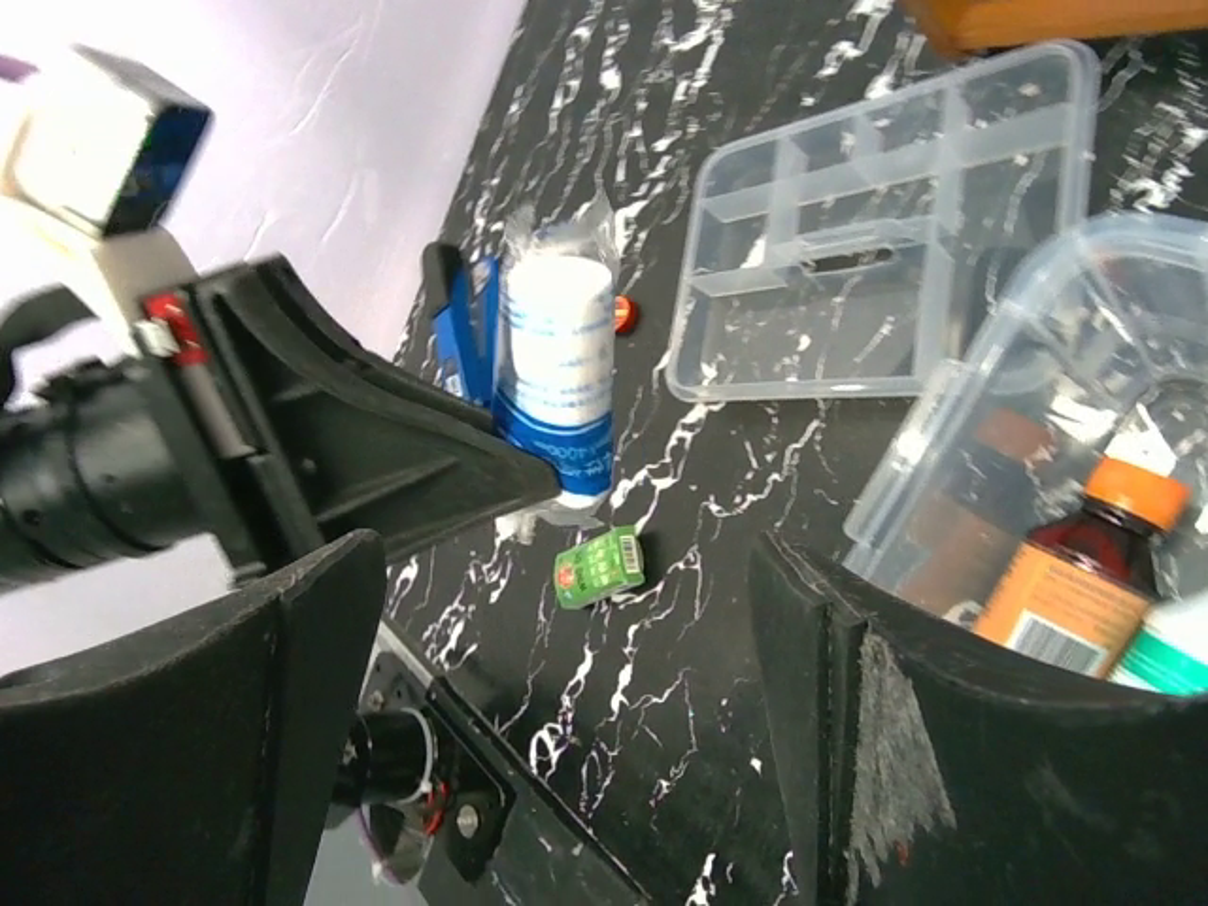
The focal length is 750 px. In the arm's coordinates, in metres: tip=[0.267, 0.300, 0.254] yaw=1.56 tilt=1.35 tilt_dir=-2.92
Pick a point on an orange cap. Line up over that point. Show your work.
Orange cap: pixel (1156, 499)
Where the gripper would land: (977, 645)
Gap right in the image ~ 0.077 m
Gap up in the image ~ 0.037 m
Image right, in the arm's axes = (cos(yaw), sin(yaw)) = (cos(1.56), sin(1.56)) = (0.011, 1.000)
Image up, in the arm's axes = (-sin(yaw), cos(yaw)) = (-1.000, 0.011)
Move = gap right * image right + gap up * image up = 0.077 * (0.011, 1.000) + 0.037 * (-1.000, 0.011) = (-0.036, 0.077) m
New position = tip + move = (0.267, 0.300) + (-0.036, 0.077) = (0.231, 0.377) m
Length of the move = sqrt((-0.036)**2 + 0.077**2) = 0.085 m
Lined up already (within 0.02 m)? 0.085 >= 0.02, so no
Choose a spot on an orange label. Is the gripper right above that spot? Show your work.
Orange label: pixel (1054, 612)
Where the gripper would land: (977, 645)
Gap right in the image ~ 0.041 m
Gap up in the image ~ 0.002 m
Image right, in the arm's axes = (cos(yaw), sin(yaw)) = (cos(1.56), sin(1.56)) = (0.011, 1.000)
Image up, in the arm's axes = (-sin(yaw), cos(yaw)) = (-1.000, 0.011)
Move = gap right * image right + gap up * image up = 0.041 * (0.011, 1.000) + 0.002 * (-1.000, 0.011) = (-0.002, 0.041) m
New position = tip + move = (0.267, 0.300) + (-0.002, 0.041) = (0.265, 0.341) m
Length of the move = sqrt((-0.002)**2 + 0.041**2) = 0.041 m
Lined up (within 0.02 m)? 0.041 >= 0.02, so no
